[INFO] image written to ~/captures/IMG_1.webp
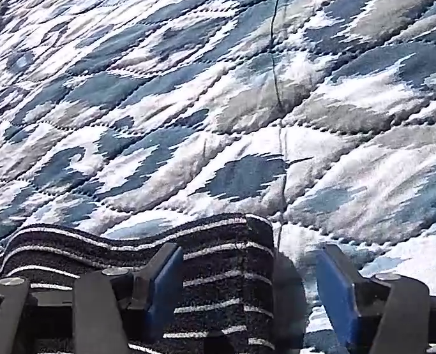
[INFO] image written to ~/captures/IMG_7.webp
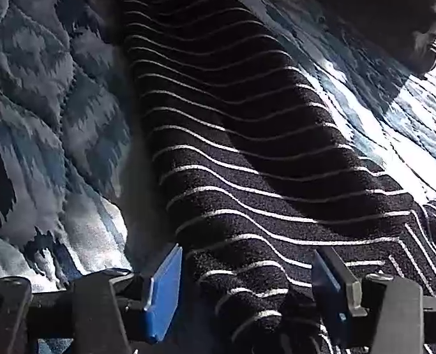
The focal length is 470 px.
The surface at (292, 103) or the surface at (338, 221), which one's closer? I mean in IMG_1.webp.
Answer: the surface at (338, 221)
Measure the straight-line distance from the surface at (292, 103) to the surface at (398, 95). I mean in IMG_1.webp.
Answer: 5.9 cm
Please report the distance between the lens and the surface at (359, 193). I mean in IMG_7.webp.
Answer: 20.5 cm
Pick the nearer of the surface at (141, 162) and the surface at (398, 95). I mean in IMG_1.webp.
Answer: the surface at (398, 95)
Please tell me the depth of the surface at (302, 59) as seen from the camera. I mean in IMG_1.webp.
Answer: 26.3 cm
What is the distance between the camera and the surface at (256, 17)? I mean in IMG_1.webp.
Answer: 31.4 cm
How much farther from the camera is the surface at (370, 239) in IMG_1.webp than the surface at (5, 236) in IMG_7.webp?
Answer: 2.8 cm
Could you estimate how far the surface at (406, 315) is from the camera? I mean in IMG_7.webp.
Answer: 7.9 cm
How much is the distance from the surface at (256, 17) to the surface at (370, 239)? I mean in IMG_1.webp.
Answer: 19.5 cm
